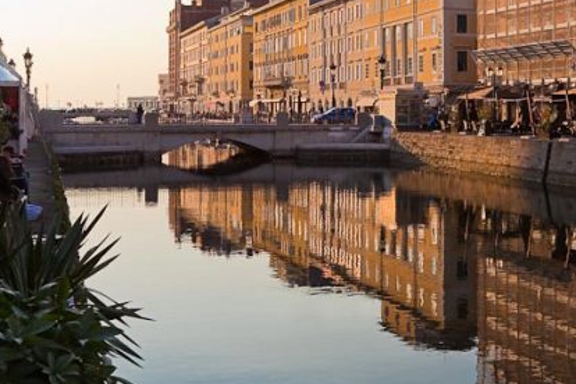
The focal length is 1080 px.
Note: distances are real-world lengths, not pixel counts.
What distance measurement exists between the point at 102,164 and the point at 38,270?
52239 millimetres

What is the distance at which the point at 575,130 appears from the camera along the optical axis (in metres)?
46.3

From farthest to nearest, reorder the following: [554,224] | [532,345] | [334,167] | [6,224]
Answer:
[334,167], [554,224], [532,345], [6,224]

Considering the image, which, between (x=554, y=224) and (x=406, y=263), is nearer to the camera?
(x=406, y=263)

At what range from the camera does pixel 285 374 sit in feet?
42.9

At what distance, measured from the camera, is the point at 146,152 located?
6106cm

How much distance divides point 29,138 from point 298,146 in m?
18.5

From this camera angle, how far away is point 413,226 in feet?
97.7

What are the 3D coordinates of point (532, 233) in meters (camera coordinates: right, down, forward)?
(6.23, 1.04, 27.47)

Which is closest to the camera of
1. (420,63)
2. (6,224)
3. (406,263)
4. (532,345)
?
(6,224)

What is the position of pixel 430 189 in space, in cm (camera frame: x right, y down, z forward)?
(550, -8, 4159)

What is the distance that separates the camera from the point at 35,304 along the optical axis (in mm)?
5254

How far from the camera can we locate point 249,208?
35628mm

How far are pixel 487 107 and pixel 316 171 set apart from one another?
11471 millimetres

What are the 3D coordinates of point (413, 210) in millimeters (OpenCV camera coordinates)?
(3957, 584, 33913)

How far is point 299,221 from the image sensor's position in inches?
1237

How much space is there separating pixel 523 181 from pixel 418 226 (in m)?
14.4

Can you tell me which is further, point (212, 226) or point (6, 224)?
point (212, 226)

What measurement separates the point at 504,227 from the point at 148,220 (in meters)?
10.2

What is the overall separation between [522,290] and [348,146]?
1632 inches

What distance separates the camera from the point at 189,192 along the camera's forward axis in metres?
42.1

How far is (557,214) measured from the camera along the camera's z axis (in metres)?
31.4
